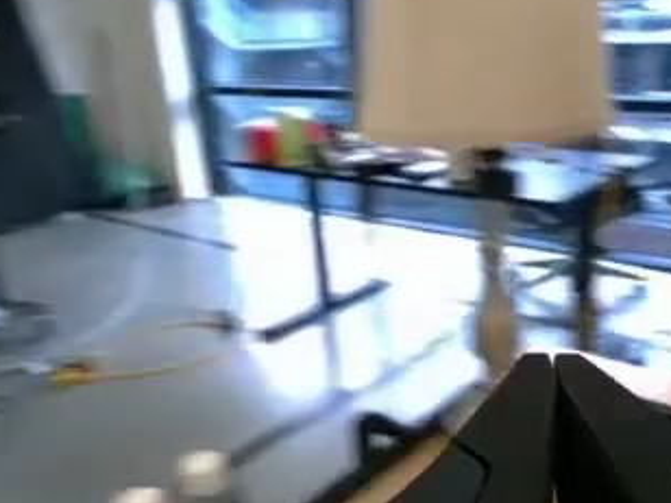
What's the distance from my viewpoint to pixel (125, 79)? about 5327 millimetres
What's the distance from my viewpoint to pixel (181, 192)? about 5550 millimetres
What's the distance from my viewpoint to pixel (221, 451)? about 2380 millimetres
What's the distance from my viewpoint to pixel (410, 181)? about 2377 millimetres
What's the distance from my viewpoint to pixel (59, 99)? about 5128 millimetres
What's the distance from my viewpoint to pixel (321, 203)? about 3318 millimetres
